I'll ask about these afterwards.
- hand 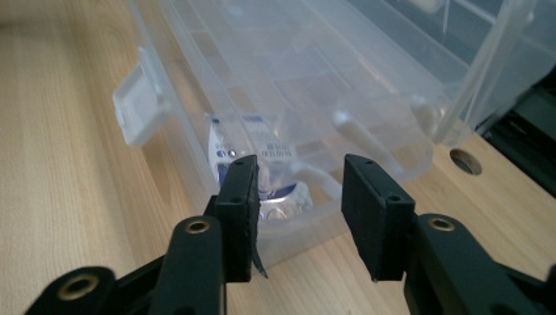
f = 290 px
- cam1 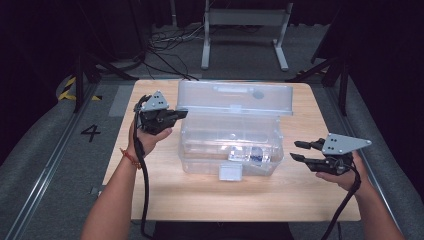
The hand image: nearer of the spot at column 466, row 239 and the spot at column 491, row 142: The spot at column 466, row 239
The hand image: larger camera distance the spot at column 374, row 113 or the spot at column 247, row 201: The spot at column 374, row 113
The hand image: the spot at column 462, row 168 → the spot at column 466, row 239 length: 39.5cm
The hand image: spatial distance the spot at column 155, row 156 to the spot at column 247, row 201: 24.3cm
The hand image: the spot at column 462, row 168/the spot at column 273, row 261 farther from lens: The spot at column 462, row 168
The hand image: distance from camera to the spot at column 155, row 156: 28.9cm
